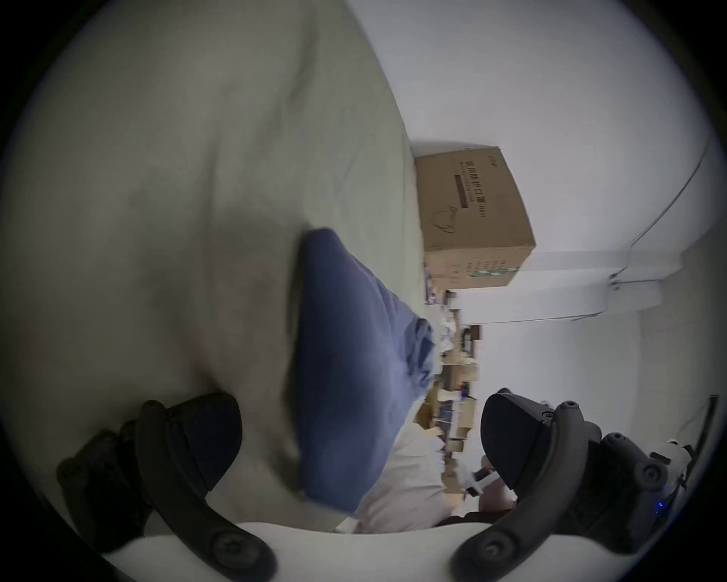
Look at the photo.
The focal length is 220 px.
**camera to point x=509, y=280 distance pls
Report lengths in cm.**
Its depth is about 104.7cm.

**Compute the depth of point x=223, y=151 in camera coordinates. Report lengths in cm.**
Looks like 6.4cm.

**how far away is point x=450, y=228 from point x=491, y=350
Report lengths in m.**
Estimated: 2.763m.

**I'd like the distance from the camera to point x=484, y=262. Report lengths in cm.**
86.5cm.

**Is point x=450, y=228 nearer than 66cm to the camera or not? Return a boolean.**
False

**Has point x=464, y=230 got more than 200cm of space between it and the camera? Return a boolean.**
False

